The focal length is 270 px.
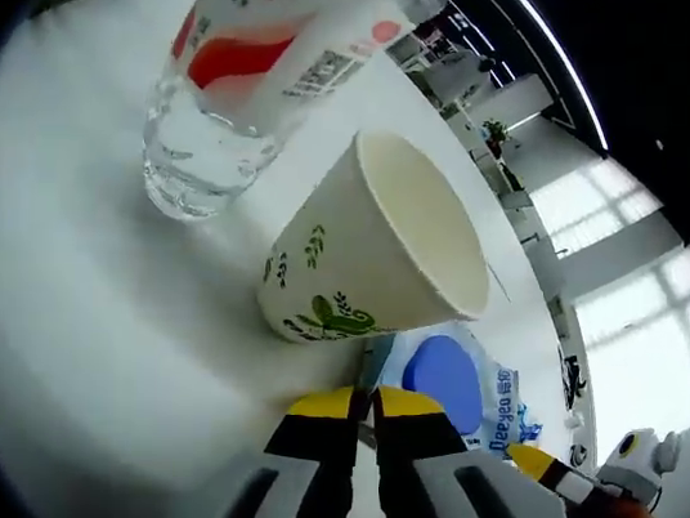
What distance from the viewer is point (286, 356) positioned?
0.117 metres

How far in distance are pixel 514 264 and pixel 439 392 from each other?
61.8 cm

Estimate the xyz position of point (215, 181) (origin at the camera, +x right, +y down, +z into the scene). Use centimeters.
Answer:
(-4.6, -2.7, 8.6)

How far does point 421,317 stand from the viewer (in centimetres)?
7.3

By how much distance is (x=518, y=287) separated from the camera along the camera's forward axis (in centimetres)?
56.0

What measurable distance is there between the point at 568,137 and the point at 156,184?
6408 mm

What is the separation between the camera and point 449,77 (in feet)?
6.600

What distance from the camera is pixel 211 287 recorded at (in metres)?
0.106

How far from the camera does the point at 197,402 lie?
82 millimetres

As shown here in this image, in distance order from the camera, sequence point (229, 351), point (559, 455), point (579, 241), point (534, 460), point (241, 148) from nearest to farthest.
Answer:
point (241, 148), point (229, 351), point (534, 460), point (559, 455), point (579, 241)

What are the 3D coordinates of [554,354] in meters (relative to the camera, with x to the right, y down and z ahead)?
(0.849, 0.390, 0.816)

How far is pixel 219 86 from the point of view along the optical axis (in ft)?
0.173

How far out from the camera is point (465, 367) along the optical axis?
0.646ft

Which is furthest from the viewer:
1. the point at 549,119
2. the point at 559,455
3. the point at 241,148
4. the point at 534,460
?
the point at 549,119

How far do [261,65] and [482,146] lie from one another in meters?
3.362

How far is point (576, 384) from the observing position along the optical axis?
1.005 meters

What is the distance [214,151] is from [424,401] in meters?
0.114

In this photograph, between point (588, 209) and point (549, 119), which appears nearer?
point (588, 209)

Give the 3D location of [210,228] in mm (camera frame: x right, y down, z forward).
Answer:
(-63, -14, 116)

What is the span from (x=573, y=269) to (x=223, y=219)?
347.9 cm

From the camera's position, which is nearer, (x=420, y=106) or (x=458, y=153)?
(x=420, y=106)

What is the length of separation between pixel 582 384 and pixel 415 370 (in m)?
1.709

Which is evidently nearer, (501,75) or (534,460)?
(534,460)
